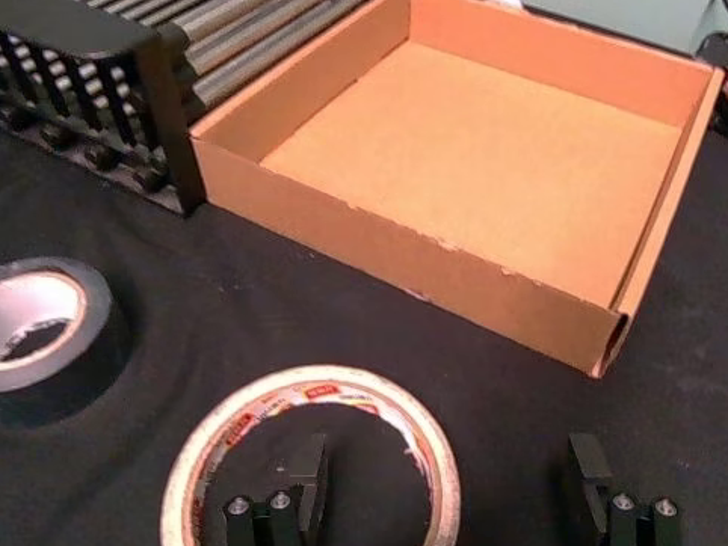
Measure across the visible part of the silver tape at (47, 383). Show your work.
Real size ~ 6.3 cm
Edge pixels: (36, 258), (36, 427)
Size in the image = 427 - 258 = 169 px
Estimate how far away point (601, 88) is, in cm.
35.8
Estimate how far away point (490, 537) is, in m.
0.187
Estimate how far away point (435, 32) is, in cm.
39.0
